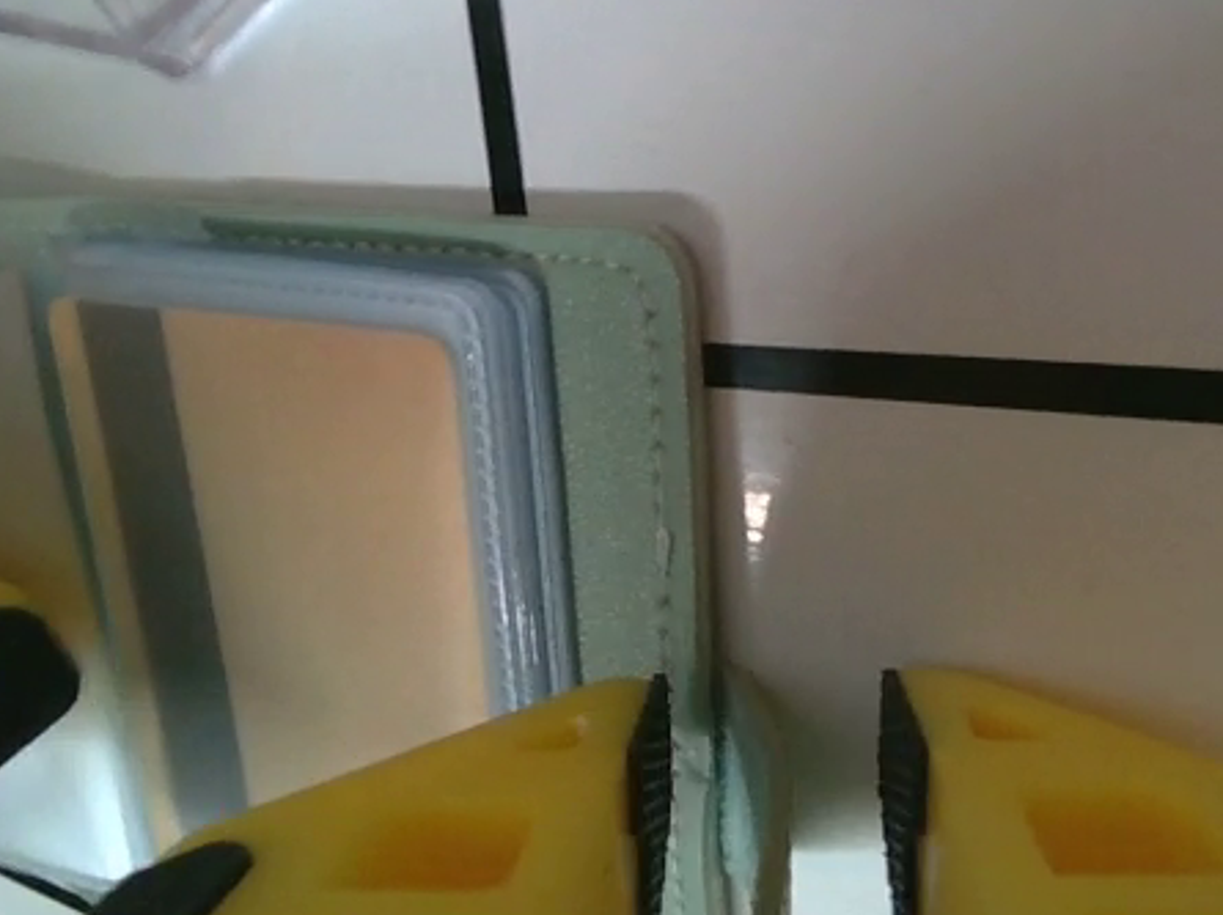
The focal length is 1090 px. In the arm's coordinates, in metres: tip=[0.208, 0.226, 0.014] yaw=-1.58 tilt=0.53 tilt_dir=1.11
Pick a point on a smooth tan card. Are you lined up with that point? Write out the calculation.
Smooth tan card: at (322, 449)
Where the gripper would land: (808, 693)
Offset right in the image ≈ -0.050 m
Offset up in the image ≈ 0.019 m
Image right, in the arm's axes = (cos(yaw), sin(yaw)) = (cos(-1.58), sin(-1.58)) = (-0.009, -1.000)
Image up, in the arm's axes = (-sin(yaw), cos(yaw)) = (1.000, -0.009)
Move = offset right × image right + offset up × image up = -0.050 × (-0.009, -1.000) + 0.019 × (1.000, -0.009) = (0.019, 0.050) m
Target = tip + move = (0.208, 0.226) + (0.019, 0.050) = (0.227, 0.276) m
Length of the move = √(0.019² + 0.050²) = 0.053 m
Lined up (within 0.02 m)? 0.053 ≥ 0.02, so no
